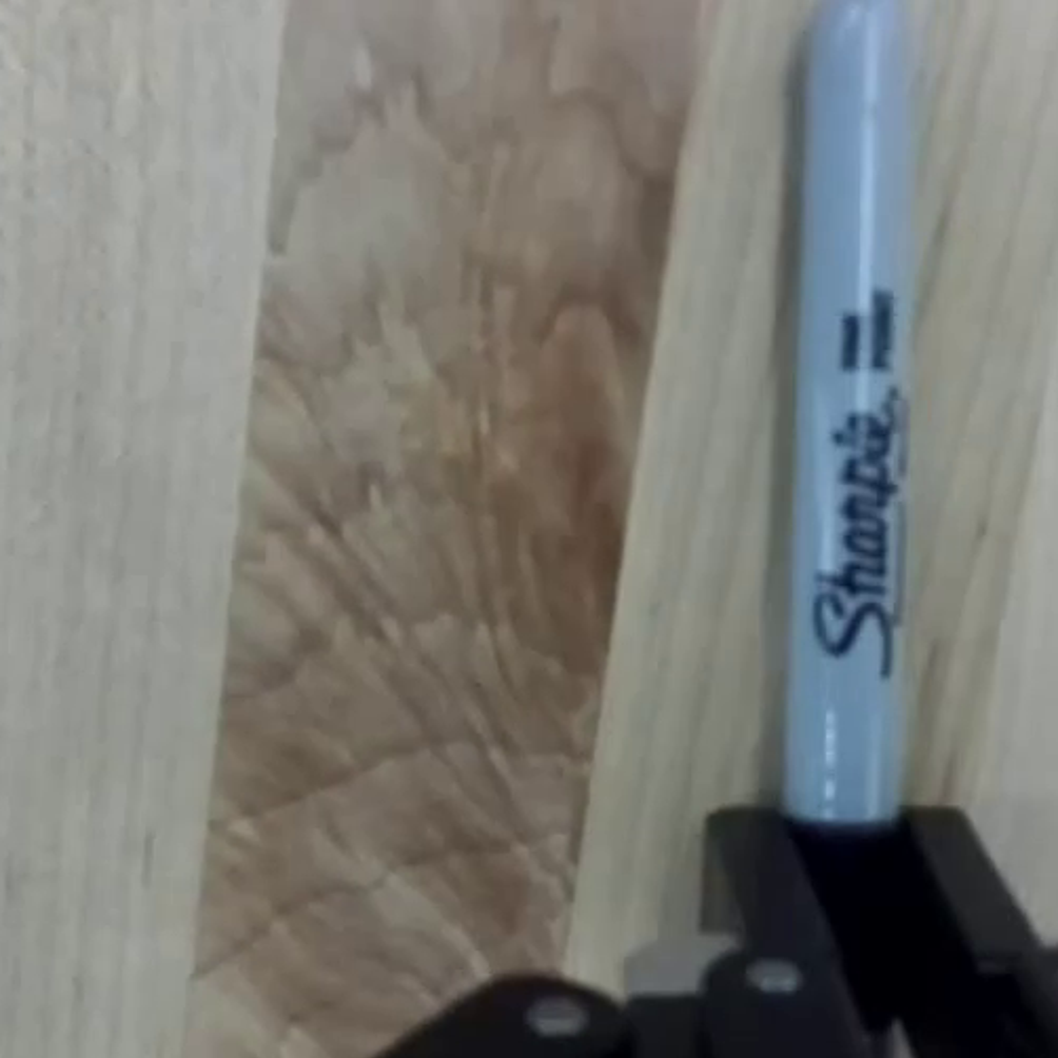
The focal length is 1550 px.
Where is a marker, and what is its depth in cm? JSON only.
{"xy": [841, 719], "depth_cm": 16.1}
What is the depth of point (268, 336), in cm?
16.7
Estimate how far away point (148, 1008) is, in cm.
17.9
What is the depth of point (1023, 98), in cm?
16.3
